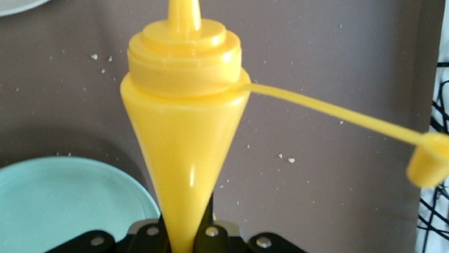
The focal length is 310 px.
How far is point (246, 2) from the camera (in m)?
0.303
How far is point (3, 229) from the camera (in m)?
0.288
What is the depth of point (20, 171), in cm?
26.6
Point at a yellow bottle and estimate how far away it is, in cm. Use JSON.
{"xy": [184, 109], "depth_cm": 9.8}
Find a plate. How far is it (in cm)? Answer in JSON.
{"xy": [33, 204], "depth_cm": 28.9}
